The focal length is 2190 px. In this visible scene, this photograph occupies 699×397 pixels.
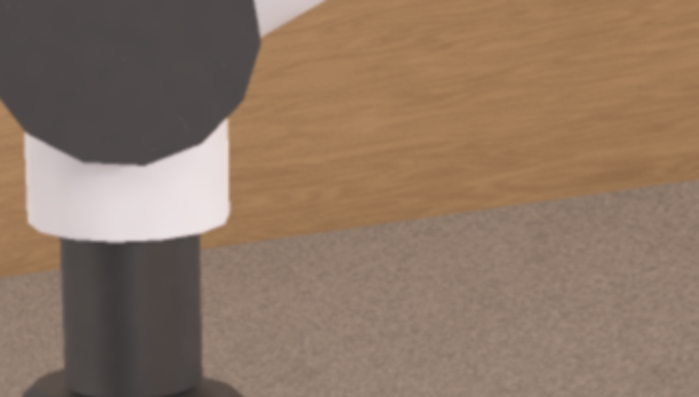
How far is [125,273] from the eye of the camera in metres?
0.686

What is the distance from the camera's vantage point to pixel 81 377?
2.294 feet

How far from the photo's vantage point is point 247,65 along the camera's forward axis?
65.3 centimetres

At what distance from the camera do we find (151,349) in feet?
2.273

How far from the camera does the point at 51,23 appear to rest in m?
0.645
